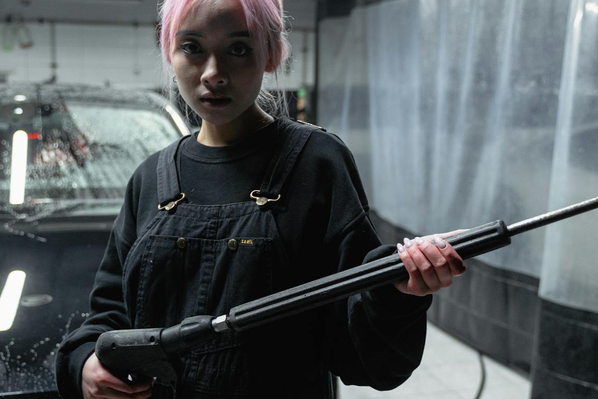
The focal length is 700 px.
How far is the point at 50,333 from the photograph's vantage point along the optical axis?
1804 millimetres

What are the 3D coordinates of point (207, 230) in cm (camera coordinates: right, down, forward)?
(-14, 5, 111)

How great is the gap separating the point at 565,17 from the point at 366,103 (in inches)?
112

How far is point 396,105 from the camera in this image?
5.44 meters

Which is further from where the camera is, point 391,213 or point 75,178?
point 391,213

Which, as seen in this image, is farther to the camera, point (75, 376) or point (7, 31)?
point (7, 31)

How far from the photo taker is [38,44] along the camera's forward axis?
8991 mm

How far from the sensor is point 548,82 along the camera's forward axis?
360cm

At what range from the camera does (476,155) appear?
4.28 metres

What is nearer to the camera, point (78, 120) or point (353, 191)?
point (353, 191)

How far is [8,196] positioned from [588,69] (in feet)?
8.10

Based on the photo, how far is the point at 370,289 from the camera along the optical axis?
1.00 metres

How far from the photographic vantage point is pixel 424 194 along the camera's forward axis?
5.01 m

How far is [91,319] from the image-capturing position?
1254 millimetres

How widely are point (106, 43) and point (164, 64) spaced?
331 inches

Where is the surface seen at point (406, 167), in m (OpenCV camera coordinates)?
(0.81, -0.24, 5.28)

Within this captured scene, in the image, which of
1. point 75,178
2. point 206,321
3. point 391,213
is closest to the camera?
point 206,321

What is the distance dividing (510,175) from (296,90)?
5.30 m

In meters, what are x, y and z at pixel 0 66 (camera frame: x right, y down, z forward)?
(-3.76, -1.68, 8.95)

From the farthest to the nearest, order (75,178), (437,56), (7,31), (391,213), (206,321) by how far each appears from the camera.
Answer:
(7,31) → (391,213) → (437,56) → (75,178) → (206,321)

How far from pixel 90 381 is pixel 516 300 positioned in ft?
10.7

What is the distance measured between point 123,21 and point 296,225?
8773mm

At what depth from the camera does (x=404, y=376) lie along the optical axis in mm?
1082
